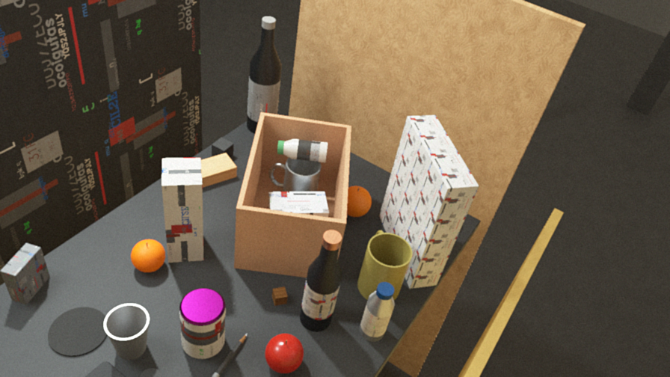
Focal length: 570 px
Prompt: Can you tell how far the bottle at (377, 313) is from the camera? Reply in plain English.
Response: It's about 100.0 cm away.

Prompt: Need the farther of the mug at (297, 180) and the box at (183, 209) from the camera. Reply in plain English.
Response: The mug lies farther out.

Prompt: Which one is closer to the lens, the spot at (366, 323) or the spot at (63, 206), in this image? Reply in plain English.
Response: The spot at (366, 323) is the nearer one.

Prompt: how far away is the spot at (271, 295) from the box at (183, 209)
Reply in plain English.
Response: It's about 23.8 cm.

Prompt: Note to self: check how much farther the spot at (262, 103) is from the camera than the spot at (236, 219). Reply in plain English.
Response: Just about 35.0 cm.

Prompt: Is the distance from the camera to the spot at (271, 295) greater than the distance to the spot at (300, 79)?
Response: no

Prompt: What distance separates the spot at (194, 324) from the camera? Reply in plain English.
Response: Close to 91.1 cm.

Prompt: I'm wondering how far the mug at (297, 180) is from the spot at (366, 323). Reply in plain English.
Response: Straight line: 35.1 cm.

